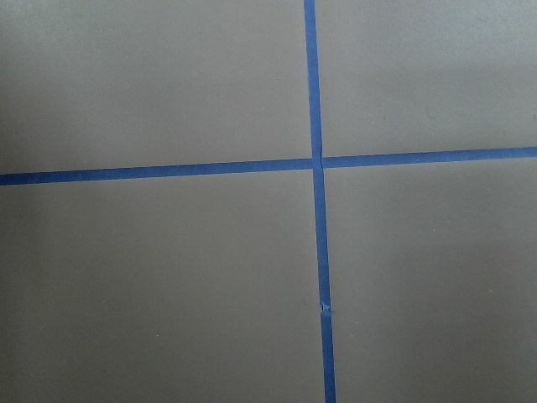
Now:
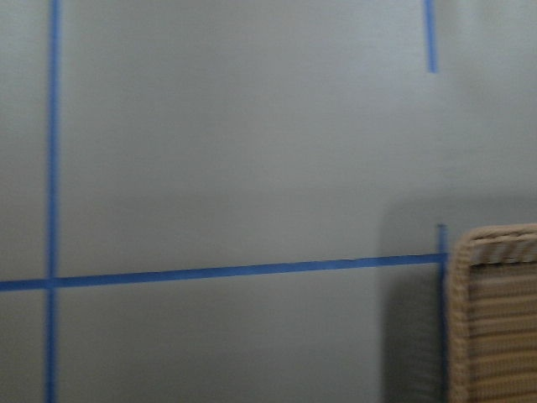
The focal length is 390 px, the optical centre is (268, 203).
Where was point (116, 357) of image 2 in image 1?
[384, 242]
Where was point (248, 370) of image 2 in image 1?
[523, 260]
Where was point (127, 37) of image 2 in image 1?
out of view
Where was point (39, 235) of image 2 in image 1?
[302, 112]
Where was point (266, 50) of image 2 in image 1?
out of view
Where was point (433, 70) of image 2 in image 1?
out of view
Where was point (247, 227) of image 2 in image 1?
[521, 104]
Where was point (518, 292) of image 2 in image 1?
out of view
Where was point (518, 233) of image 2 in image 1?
out of view
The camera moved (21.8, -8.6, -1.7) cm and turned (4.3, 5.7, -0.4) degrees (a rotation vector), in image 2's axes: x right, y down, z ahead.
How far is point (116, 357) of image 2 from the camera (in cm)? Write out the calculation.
In image 1: (384, 242)
Lens distortion: small
With the camera's turn undone = (384, 242) rotated by (-4.3, -5.7, 0.4) degrees = (343, 271)
Shift in x = 343 - 116 = 227 px
Pixels from centre = 343 - 268 = 75 px
Depth = (focal length * move right - pixels from centre * move ahead) / shift = (390 * 21.8 - 75 * (-1.7)) / 227 = (8502 - (-127.5)) / 227 = 8629.5 / 227 = 38.0 cm
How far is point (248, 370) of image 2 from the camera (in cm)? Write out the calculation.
In image 1: (523, 260)
Lens distortion: small
With the camera's turn undone = (523, 260) rotated by (-4.3, -5.7, 0.4) degrees = (473, 288)
Shift in x = 473 - 248 = 225 px
Pixels from centre = 473 - 268 = 205 px
Depth = (focal length * move right - pixels from centre * move ahead) / shift = (390 * 21.8 - 205 * (-1.7)) / 225 = (8502 - (-348.5)) / 225 = 8850.5 / 225 = 39.3 cm
